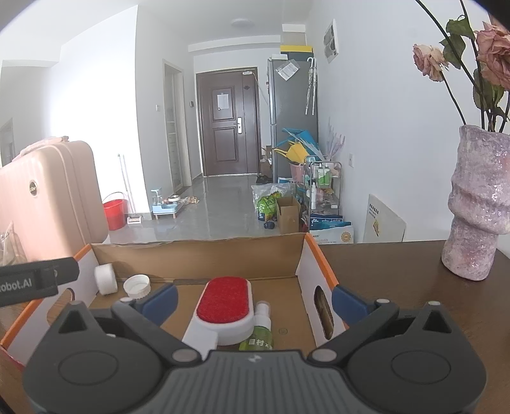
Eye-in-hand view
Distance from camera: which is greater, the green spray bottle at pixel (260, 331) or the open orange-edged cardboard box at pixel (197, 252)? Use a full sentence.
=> When the green spray bottle at pixel (260, 331) and the open orange-edged cardboard box at pixel (197, 252) are compared by camera distance, the farther is the open orange-edged cardboard box.
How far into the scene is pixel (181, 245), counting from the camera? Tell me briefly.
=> Pixel (181, 245) lies at roughly 0.30 m from the camera.
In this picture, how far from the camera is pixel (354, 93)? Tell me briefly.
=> Pixel (354, 93) is at a depth of 1.28 m.
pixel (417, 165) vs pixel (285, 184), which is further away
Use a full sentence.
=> Of pixel (417, 165) and pixel (285, 184), the one sitting further away is pixel (285, 184).
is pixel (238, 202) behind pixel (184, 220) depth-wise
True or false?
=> true
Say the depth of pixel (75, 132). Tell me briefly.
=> The scene depth at pixel (75, 132) is 2.16 m.
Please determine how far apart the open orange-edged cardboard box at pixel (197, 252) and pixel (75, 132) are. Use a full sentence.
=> Between the open orange-edged cardboard box at pixel (197, 252) and pixel (75, 132), the distance is 3.13 m.
